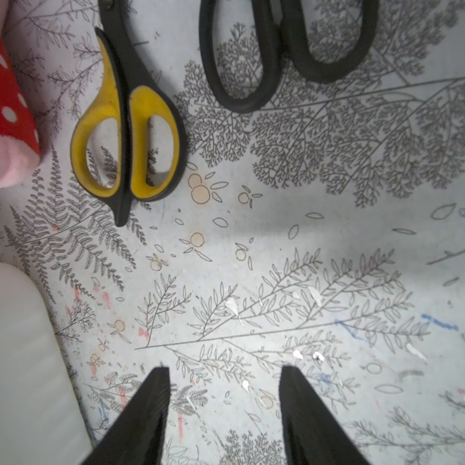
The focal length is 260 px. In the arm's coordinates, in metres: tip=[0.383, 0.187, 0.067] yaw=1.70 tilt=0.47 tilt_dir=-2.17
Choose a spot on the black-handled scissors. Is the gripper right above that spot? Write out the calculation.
Black-handled scissors: pixel (280, 39)
Going straight down, the gripper lands at: (260, 316)
Offset right in the picture ≈ 0.009 m
Offset up in the picture ≈ 0.123 m
Picture right, in the arm's axes = (cos(yaw), sin(yaw)) = (cos(1.70), sin(1.70)) = (-0.129, 0.992)
Picture up, in the arm's axes = (-sin(yaw), cos(yaw)) = (-0.992, -0.129)
Move = offset right × picture right + offset up × picture up = 0.009 × (-0.129, 0.992) + 0.123 × (-0.992, -0.129) = (-0.123, -0.007) m
Goal = tip + move = (0.383, 0.187) + (-0.123, -0.007) = (0.260, 0.180) m
Length of the move = √((-0.123)² + (-0.007)²) = 0.123 m
Lined up (within 0.02 m)? 0.123 ≥ 0.02, so no
